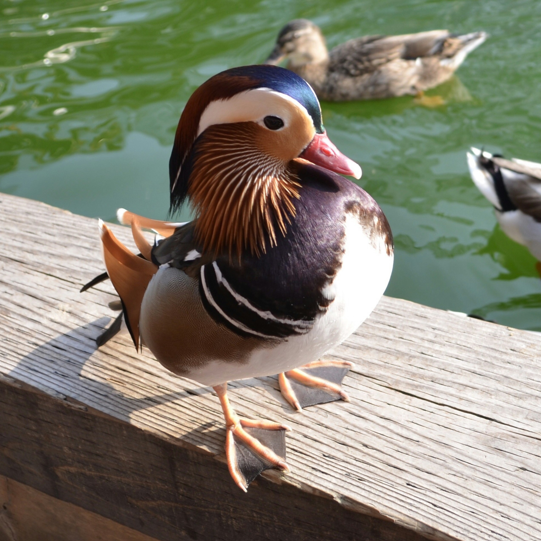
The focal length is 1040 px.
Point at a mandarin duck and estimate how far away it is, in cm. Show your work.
Location: (253, 255)
Edge pixels: (244, 487), (263, 65)
Span in pixels = sqrt((263 - 244)**2 + (487 - 65)**2) = 422 px
Actual span ~ 25.3 cm
Depth = focal length * actual span / span in pixels = 1040 * 25.3 / 422 = 62.4 cm
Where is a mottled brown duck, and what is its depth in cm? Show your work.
Location: (371, 61)
Edge pixels: (265, 61), (486, 38)
Span in pixels = sqrt((486 - 265)**2 + (61 - 38)**2) = 222 px
Actual span ~ 43.2 cm
Depth = focal length * actual span / span in pixels = 1040 * 43.2 / 222 = 202.4 cm
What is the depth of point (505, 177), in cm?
150.9
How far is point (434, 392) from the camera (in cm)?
69.1
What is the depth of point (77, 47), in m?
2.155
